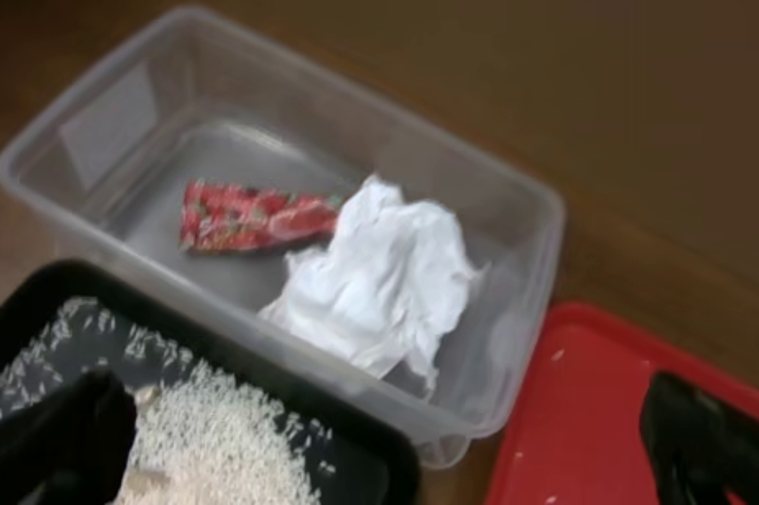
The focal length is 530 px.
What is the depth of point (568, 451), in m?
0.386
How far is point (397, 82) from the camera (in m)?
0.541
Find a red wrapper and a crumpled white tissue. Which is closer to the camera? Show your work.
Red wrapper: pixel (253, 218), depth ≈ 41.3 cm
Crumpled white tissue: pixel (374, 284), depth ≈ 36.9 cm
Depths: 36.9 < 41.3
Answer: crumpled white tissue
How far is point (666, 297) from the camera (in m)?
0.489
